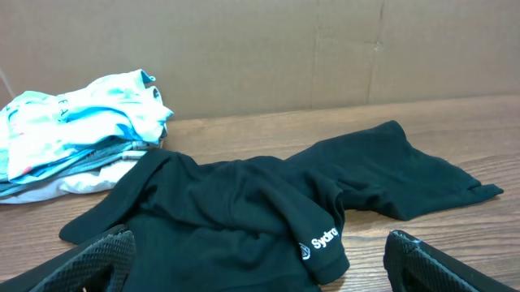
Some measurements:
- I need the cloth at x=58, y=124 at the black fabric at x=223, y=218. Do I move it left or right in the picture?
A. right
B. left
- A. right
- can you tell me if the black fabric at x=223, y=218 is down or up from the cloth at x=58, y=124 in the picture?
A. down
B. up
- A. down
